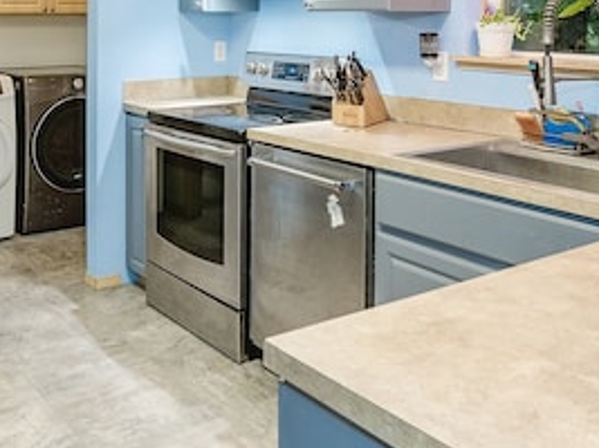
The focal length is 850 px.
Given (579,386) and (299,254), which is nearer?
(579,386)

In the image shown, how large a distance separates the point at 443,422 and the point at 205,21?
12.1 feet

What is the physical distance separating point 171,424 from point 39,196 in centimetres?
273

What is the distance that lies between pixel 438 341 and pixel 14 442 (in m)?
1.97

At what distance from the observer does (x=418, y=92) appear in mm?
3471

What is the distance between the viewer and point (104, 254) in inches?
167

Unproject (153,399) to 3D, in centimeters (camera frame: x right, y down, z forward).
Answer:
(-53, 62, 306)

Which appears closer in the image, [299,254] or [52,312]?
[299,254]

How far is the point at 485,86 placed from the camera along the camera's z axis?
10.6 feet

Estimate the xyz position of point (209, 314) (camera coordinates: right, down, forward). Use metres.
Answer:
(-0.38, 0.37, 3.58)

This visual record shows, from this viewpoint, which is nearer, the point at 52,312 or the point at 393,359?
the point at 393,359

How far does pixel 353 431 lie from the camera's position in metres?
1.05

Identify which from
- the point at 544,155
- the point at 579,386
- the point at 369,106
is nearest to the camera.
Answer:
the point at 579,386

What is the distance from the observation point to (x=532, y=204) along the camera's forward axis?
92.4 inches

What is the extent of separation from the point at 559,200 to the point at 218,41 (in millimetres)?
2577

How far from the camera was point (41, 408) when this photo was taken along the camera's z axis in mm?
2954

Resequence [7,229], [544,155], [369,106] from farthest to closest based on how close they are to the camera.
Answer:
[7,229] > [369,106] > [544,155]

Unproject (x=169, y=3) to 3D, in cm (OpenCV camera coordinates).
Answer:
(-67, -114, 423)

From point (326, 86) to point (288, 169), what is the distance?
31.7 inches

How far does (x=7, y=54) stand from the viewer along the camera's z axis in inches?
225

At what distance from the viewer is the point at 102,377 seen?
3222 millimetres

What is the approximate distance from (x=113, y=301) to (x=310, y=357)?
10.2ft

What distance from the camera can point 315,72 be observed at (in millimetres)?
3808
